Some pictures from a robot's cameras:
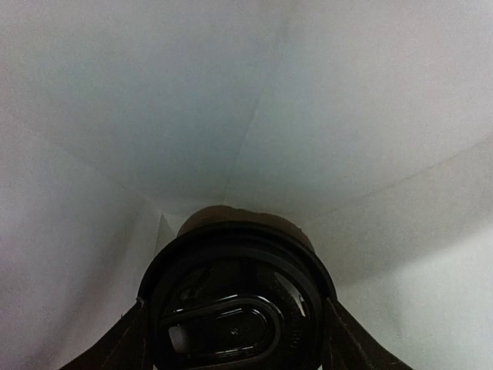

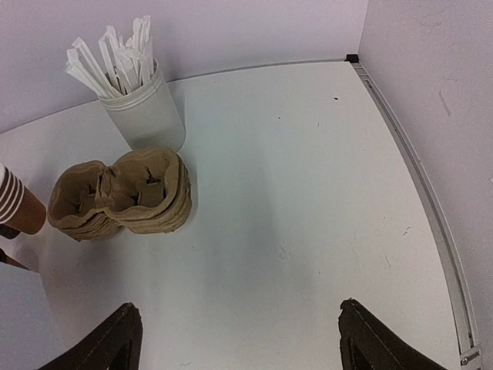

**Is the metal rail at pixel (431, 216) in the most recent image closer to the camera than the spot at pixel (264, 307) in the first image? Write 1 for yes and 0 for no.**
0

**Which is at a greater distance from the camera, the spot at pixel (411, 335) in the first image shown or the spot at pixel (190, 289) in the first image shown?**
the spot at pixel (411, 335) in the first image shown

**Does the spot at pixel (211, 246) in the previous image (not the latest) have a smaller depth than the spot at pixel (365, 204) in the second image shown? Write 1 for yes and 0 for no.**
1

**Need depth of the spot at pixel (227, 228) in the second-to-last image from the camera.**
approx. 97 mm

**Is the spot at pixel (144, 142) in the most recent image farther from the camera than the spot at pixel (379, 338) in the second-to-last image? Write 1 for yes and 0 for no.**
1

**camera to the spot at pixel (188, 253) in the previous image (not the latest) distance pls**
approx. 94 mm

